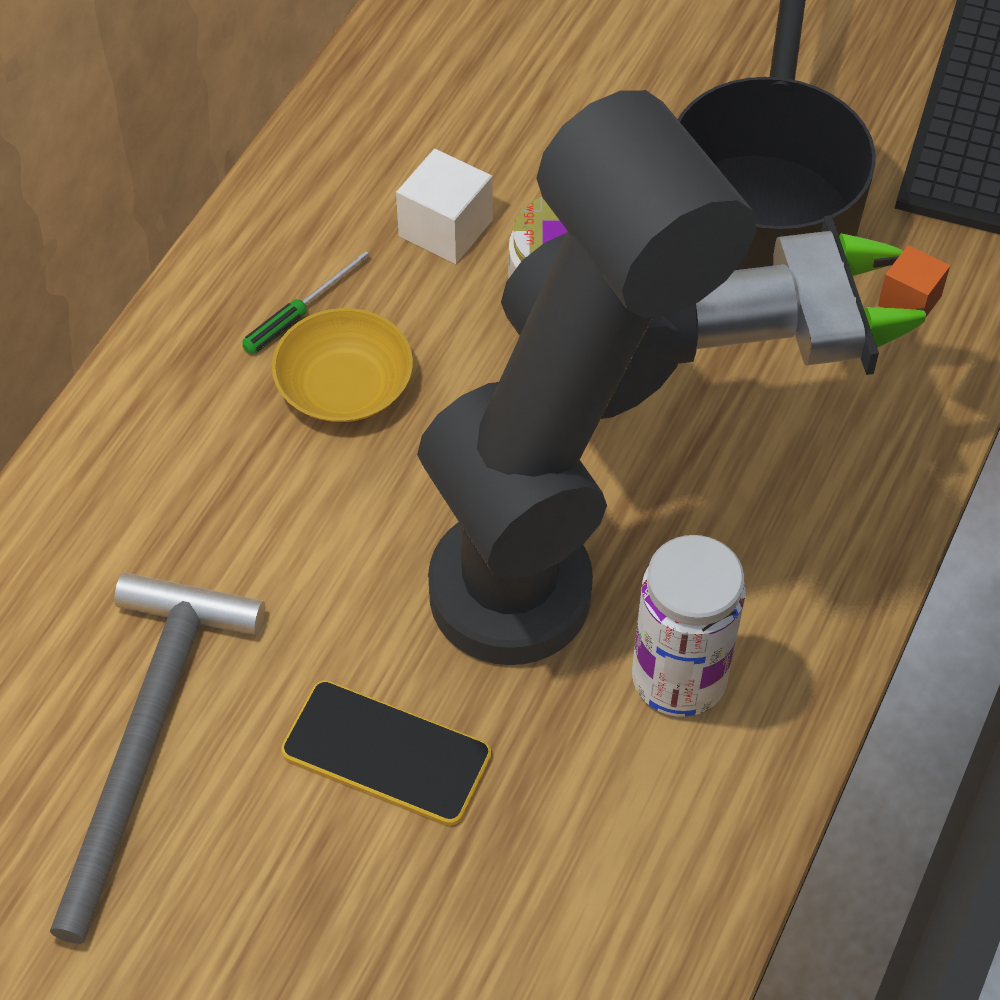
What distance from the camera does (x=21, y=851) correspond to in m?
1.395

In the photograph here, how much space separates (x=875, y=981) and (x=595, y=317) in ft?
4.268

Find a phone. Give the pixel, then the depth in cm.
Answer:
(387,752), 142.8 cm

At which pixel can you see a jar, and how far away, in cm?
(687,625), 134.2 cm

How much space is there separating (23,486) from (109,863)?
1.125 ft

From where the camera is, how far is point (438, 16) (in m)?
1.853

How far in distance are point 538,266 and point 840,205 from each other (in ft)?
1.368

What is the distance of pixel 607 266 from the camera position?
1.172 meters

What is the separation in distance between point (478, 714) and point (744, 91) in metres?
0.602

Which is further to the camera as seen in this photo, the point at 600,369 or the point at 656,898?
the point at 656,898

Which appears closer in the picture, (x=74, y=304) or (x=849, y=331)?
(x=849, y=331)

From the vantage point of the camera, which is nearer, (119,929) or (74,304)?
(119,929)

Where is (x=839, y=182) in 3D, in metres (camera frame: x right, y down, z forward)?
(0.296, -0.277, 1.719)

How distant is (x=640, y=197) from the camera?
45.30 inches

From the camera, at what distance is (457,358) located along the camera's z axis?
1634 mm

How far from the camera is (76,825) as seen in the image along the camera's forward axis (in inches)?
55.34

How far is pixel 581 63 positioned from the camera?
1820 millimetres

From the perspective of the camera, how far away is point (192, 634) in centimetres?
147.0

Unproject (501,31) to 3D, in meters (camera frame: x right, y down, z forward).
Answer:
(0.001, -0.438, 1.843)
